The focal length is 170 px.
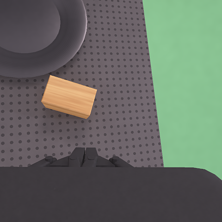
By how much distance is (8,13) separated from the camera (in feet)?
0.918

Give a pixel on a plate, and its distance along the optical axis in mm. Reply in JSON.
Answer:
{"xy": [20, 34], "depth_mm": 279}

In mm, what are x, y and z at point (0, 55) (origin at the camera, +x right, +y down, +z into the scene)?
(-173, -87, 261)

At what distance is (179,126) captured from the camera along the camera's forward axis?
135.4cm

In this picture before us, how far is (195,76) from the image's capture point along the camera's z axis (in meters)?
1.460

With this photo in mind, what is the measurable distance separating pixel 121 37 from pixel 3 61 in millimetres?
208

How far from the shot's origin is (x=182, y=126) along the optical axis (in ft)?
4.466

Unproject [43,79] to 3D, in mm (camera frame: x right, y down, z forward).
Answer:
(-112, -52, 281)

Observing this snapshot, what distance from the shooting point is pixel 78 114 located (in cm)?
26.4

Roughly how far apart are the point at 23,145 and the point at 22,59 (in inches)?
5.35

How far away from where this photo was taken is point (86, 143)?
0.282 m

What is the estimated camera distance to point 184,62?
145.7 cm

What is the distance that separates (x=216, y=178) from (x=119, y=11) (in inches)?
13.64

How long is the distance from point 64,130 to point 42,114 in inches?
1.71

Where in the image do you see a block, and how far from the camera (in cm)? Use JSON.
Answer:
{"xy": [68, 97], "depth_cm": 23.6}

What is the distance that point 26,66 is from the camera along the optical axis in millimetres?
266
